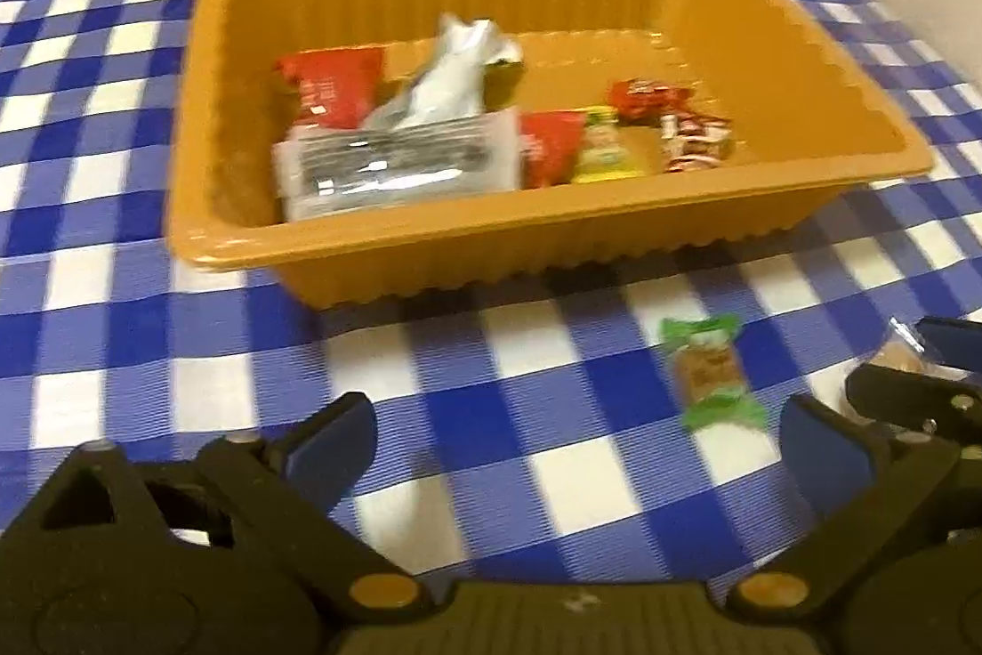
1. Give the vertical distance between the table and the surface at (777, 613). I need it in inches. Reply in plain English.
Relative to the table, the height of the surface at (777, 613) is 5.1 inches.
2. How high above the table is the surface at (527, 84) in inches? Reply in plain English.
Relative to the table, the height of the surface at (527, 84) is 0.0 inches.
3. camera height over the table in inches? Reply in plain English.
The camera is 7.6 inches above the table.
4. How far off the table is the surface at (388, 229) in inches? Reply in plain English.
Relative to the table, the height of the surface at (388, 229) is 2.5 inches.
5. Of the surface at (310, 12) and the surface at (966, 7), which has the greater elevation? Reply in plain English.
The one that's higher is the surface at (966, 7).
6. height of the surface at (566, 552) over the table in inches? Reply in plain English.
Measured up from the table, the surface at (566, 552) is at 0.0 inches.
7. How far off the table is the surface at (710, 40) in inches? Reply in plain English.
Relative to the table, the height of the surface at (710, 40) is 0.9 inches.
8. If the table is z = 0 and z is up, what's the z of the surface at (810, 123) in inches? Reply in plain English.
Measured up from the table, the surface at (810, 123) is at 1.3 inches.
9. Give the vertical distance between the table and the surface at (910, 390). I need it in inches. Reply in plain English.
The surface at (910, 390) is 1.8 inches above the table.
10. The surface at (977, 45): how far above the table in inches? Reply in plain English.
Relative to the table, the height of the surface at (977, 45) is 1.2 inches.
